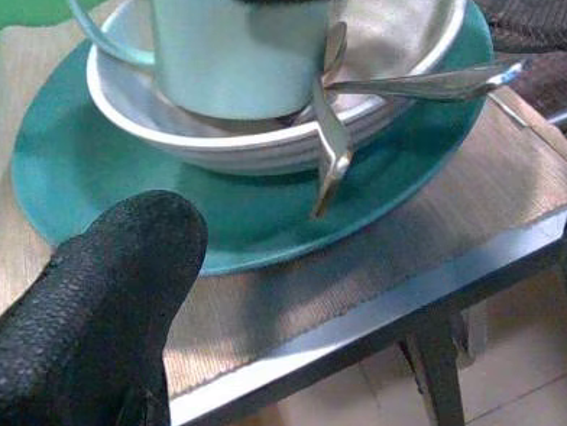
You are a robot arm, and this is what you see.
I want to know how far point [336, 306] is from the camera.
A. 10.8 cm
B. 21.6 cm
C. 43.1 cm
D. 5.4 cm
B

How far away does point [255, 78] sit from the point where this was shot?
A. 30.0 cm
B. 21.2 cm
B

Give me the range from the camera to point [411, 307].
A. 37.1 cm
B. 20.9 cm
B

